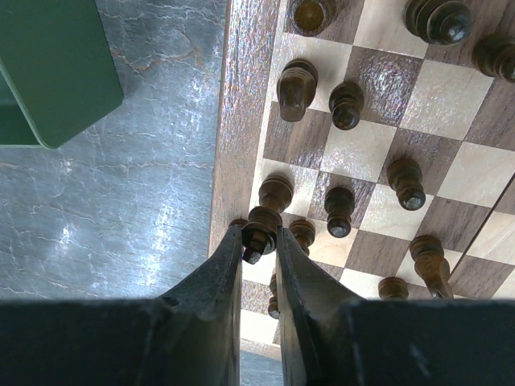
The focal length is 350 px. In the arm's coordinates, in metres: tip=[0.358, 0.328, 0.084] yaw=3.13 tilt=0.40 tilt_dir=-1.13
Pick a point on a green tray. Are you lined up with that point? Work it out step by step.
Green tray: at (23, 88)
Spot straight below the gripper: (271, 199)
Offset right in the image ≈ -0.096 m
Offset up in the image ≈ 0.059 m
Image right, in the arm's axes = (cos(yaw), sin(yaw)) = (cos(3.13), sin(3.13)) = (-1.000, 0.012)
Image up, in the arm's axes = (-sin(yaw), cos(yaw)) = (-0.012, -1.000)
Move = offset right · image right + offset up · image up = -0.096 · (-1.000, 0.012) + 0.059 · (-0.012, -1.000) = (0.095, -0.060) m
Goal = tip + move = (0.358, 0.328) + (0.095, -0.060) = (0.453, 0.268) m
Distance to move = √(0.095² + (-0.060)²) = 0.112 m
Lined up (within 0.02 m)? 0.112 ≥ 0.02, so no
